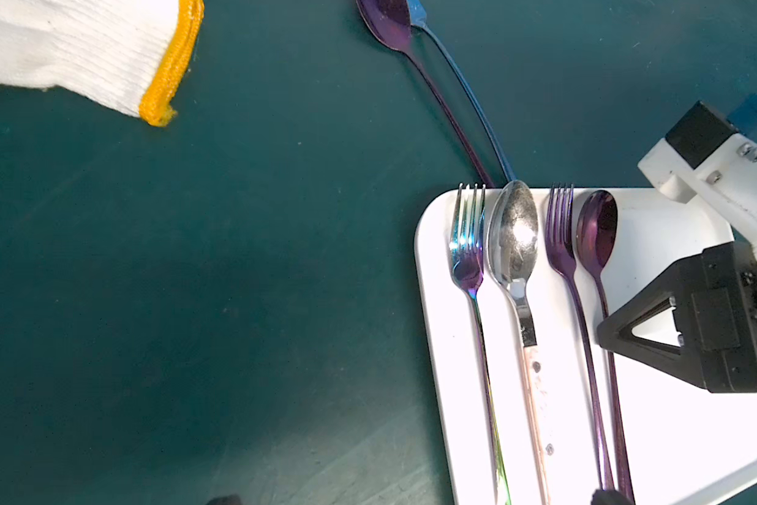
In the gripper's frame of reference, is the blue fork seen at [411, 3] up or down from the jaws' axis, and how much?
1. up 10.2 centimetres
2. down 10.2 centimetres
1

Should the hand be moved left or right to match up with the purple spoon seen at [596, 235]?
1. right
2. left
1

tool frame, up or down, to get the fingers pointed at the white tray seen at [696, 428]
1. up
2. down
2

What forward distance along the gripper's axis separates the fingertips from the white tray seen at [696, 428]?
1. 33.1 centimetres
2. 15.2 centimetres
2

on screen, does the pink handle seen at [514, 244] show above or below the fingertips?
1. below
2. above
2

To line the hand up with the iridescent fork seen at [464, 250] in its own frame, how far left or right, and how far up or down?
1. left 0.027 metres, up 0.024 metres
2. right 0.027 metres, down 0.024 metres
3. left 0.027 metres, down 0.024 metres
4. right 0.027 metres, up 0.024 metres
2

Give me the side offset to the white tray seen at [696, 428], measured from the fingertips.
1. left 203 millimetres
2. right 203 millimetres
2

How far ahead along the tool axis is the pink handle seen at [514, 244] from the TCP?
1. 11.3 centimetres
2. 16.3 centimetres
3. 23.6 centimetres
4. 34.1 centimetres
2

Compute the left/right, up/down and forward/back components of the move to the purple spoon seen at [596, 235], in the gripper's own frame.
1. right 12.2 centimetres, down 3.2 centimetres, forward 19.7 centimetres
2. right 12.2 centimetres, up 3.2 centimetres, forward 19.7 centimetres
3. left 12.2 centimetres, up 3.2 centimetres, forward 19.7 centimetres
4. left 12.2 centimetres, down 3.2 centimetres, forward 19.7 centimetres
1

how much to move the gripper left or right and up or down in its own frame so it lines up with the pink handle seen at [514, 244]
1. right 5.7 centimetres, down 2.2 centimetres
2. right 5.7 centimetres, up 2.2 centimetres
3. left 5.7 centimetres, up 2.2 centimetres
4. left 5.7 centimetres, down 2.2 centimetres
1

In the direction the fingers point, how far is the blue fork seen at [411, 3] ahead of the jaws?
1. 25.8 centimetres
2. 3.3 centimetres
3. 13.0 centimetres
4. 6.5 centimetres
1

